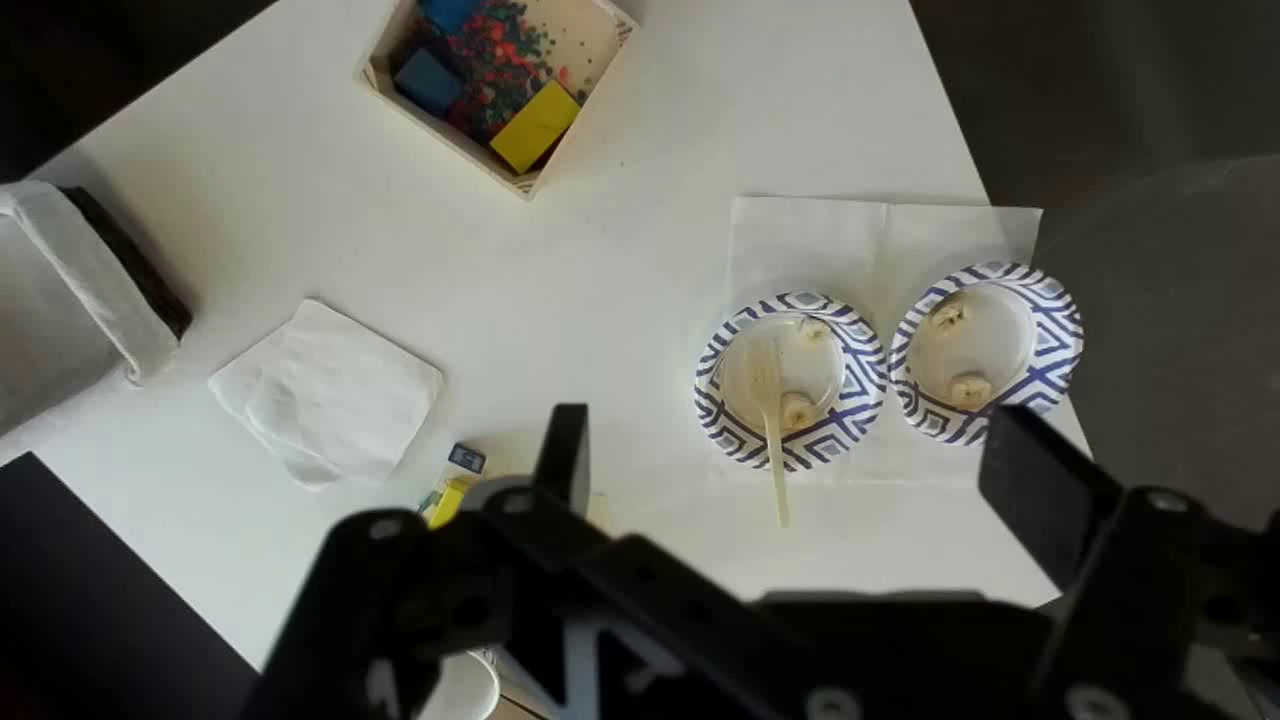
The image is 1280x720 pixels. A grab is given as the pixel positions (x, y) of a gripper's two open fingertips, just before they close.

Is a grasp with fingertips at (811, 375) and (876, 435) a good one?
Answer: Yes

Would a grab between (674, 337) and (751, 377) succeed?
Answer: Yes

